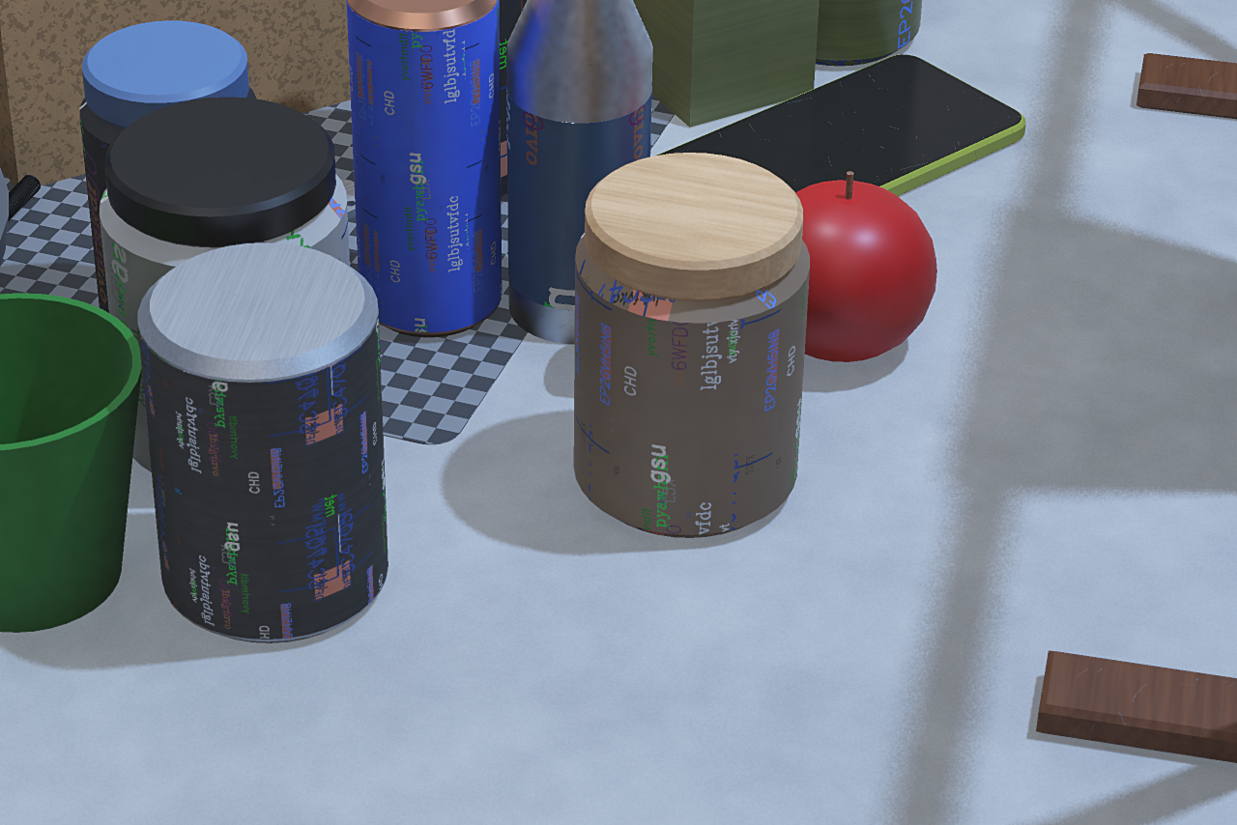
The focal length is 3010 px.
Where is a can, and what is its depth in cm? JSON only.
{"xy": [266, 440], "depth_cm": 91.3}
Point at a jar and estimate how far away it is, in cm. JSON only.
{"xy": [689, 344], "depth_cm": 95.9}
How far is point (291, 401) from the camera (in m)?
0.907
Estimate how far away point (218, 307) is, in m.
0.924
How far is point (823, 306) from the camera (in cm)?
106.2
